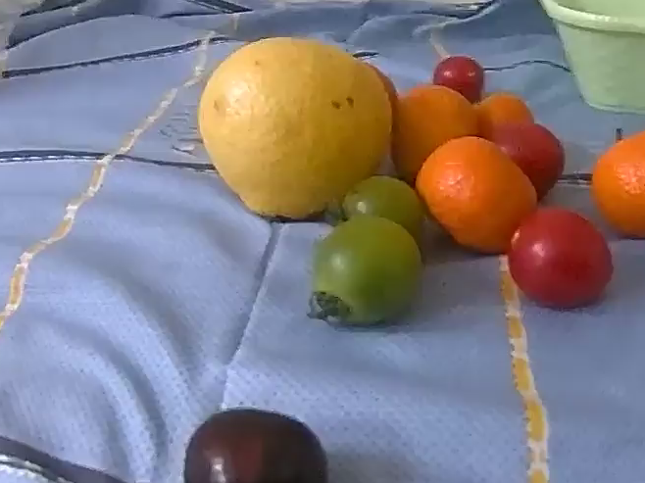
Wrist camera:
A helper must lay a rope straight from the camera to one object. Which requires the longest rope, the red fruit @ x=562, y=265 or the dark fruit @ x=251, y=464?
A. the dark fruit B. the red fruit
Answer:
B
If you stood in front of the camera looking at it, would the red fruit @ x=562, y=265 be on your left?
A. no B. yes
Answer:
B
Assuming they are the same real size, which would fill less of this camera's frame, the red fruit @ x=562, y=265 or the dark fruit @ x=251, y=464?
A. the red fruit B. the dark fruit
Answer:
A
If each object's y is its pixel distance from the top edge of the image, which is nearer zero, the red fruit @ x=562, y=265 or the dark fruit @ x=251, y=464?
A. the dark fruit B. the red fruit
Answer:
B
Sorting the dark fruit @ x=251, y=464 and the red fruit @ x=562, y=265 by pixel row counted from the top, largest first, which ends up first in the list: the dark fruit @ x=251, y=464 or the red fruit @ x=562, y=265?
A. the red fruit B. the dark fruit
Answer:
B
